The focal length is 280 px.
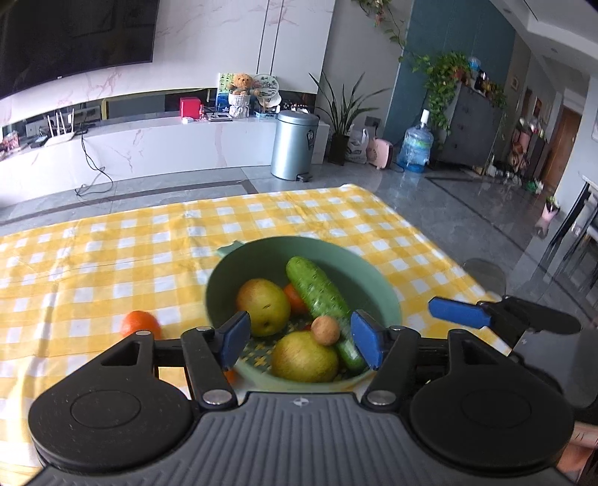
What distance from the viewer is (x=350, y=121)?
1878 mm

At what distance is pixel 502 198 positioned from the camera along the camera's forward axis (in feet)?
8.06

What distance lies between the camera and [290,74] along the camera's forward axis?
169.0 cm

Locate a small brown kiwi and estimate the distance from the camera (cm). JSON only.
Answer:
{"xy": [326, 330], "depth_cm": 23.6}

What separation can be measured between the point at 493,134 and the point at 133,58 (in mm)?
3700

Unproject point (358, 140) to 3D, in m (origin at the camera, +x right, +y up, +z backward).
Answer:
(0.459, 0.849, -2.026)

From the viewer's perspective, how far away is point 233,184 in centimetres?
152.2

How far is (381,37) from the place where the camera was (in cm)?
172.7

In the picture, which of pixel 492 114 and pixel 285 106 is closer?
pixel 285 106

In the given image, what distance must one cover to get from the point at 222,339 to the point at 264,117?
1828 mm

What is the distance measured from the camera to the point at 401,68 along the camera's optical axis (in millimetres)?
1957

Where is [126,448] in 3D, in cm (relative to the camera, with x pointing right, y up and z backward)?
(-3.5, -4.0, -3.7)

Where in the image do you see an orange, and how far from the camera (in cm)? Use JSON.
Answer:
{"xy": [293, 297], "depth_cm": 32.4}

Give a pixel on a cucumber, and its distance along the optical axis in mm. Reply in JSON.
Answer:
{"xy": [318, 289], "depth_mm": 283}

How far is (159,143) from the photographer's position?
1.38 meters

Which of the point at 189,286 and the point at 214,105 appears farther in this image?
the point at 214,105

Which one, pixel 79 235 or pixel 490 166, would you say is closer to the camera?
pixel 79 235

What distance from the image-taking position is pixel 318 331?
23.7 centimetres

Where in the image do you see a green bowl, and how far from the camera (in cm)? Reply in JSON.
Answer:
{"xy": [381, 295], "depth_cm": 30.4}

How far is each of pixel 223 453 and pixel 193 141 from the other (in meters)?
1.70

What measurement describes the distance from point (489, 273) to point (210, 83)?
181.4 centimetres
